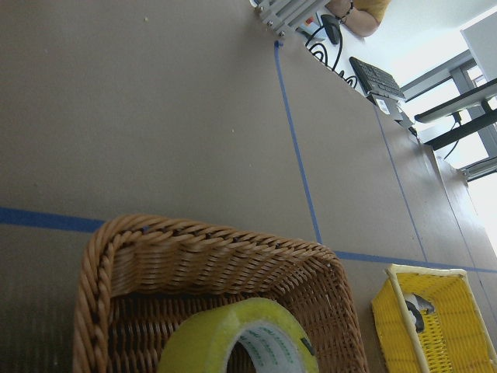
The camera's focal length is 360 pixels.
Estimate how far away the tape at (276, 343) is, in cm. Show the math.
Real size ≈ 10.0 cm
Edges: (172, 335), (306, 335)
Size in the image = 306 - 172 = 134 px
Distance from the camera = focal length × real size / size in the image = 360 × 10.0 / 134 = 26.9 cm
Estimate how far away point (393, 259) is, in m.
0.62
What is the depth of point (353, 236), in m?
0.55
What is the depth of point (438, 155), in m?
1.25
